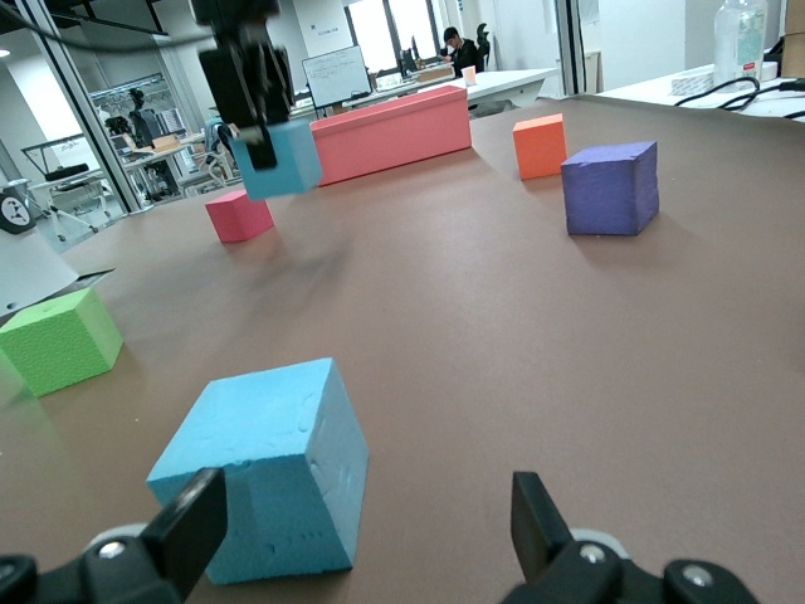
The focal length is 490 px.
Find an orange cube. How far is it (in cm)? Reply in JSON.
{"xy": [541, 147], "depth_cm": 60.6}
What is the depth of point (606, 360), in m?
0.264
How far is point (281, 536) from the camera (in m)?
0.181
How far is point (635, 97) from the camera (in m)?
0.979
